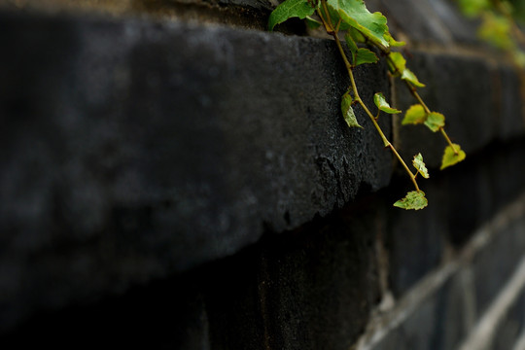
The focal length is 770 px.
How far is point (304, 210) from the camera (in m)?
0.506
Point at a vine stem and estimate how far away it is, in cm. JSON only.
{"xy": [357, 95], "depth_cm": 54.1}
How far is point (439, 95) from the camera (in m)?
0.776
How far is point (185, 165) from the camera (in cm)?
42.4
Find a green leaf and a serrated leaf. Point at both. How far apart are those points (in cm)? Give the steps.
Green leaf: at (412, 200), depth ≈ 56.4 cm
Serrated leaf: at (349, 111), depth ≈ 54.7 cm
Difference in the image plane ≈ 8.0 cm
Depth difference = 56.4 - 54.7 = 1.7 cm
Total distance = sqrt(difference in the image plane^2 + depth difference^2) = sqrt(8.0^2 + 1.7^2) = 8.2 cm
